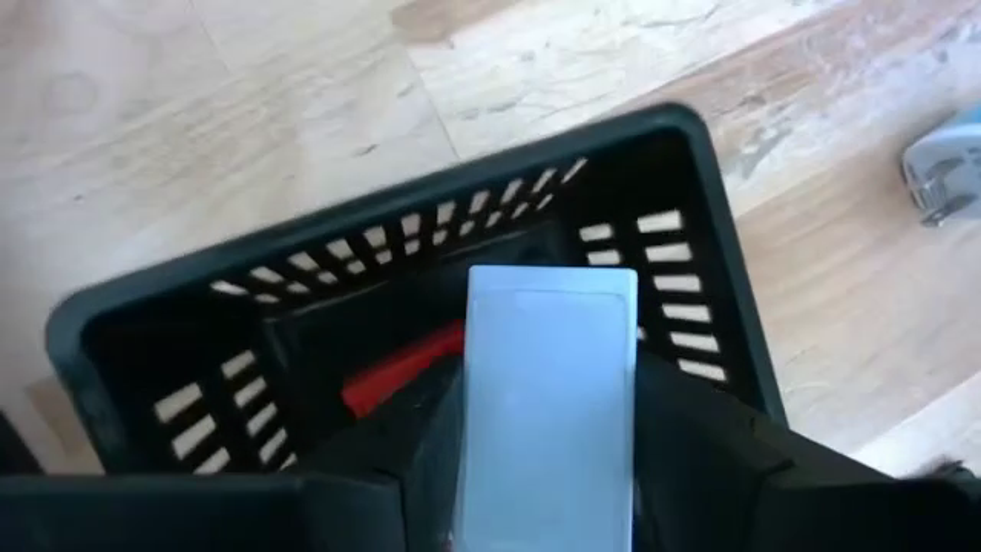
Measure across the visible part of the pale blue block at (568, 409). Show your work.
True span: about 3.2 cm
Edges: (464, 407), (633, 411)
Span in pixels = sqrt((633 - 464)^2 + (411 - 407)^2) = 169 px
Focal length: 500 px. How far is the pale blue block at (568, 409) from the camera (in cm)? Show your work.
Distance = focal length * true span / span in pixels = 500 * 3.2 / 169 = 9.5 cm
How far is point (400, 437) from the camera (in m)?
0.067
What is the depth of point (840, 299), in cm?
16.6
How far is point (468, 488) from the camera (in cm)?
9.3
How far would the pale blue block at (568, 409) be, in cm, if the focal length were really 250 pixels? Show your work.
Distance = focal length * true span / span in pixels = 250 * 3.2 / 169 = 4.7 cm
